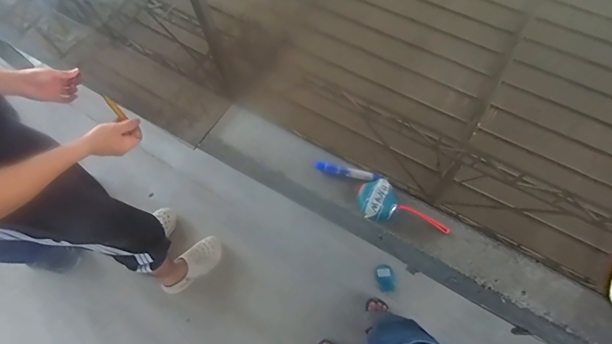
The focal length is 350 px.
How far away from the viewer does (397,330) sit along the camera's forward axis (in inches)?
28.60

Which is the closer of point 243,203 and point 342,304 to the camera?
point 342,304

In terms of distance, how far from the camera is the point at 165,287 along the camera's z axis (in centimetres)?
138.5

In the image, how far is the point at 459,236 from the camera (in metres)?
0.67

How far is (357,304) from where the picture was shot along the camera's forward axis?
4.534ft

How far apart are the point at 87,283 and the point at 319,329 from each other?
36.42 inches

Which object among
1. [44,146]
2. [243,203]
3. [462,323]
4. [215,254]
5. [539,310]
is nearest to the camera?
[539,310]

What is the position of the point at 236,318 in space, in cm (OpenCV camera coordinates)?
(-26.6, 56.0, 133.6)

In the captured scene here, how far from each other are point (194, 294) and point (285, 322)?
373mm

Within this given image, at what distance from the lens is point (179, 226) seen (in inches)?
59.23

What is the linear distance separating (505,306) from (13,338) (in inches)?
66.00

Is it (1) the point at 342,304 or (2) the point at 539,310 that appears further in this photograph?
(1) the point at 342,304

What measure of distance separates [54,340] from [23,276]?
276 millimetres

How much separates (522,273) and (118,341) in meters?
1.39

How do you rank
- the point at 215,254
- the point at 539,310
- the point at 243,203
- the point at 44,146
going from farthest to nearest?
1. the point at 243,203
2. the point at 215,254
3. the point at 44,146
4. the point at 539,310

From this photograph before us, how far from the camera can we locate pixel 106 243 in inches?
35.32

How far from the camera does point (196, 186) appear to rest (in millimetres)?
1615

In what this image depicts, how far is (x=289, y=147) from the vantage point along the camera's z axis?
2.511ft

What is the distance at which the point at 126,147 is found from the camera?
78.9 centimetres

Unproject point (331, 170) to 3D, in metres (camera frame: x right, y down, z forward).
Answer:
(0.053, -0.003, 0.727)

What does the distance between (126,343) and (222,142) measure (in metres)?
1.03

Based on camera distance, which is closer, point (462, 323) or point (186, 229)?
point (462, 323)

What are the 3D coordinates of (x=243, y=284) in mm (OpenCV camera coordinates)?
(-245, 445, 1375)
